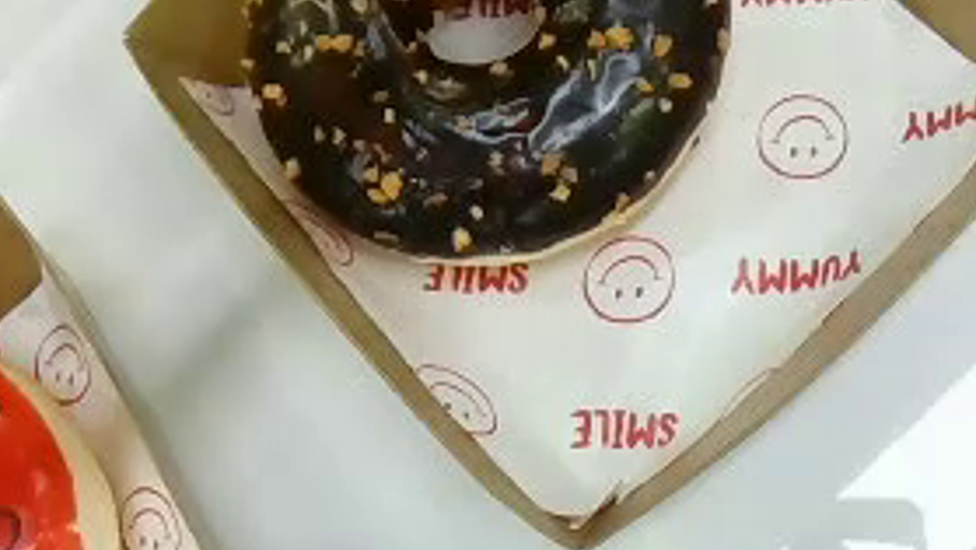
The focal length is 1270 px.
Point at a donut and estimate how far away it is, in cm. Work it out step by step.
Position in the image: (428, 152)
Opposite edges: (250, 29), (725, 29)
Size in the image = 725 − 250 = 475 px
True size ≈ 9.1 cm
Distance from the camera = focal length × true size ÷ size in the image = 1270 × 9.1 ÷ 475 = 24.3 cm
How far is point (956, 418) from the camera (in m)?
0.229
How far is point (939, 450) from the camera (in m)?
0.229
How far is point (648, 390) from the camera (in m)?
0.243
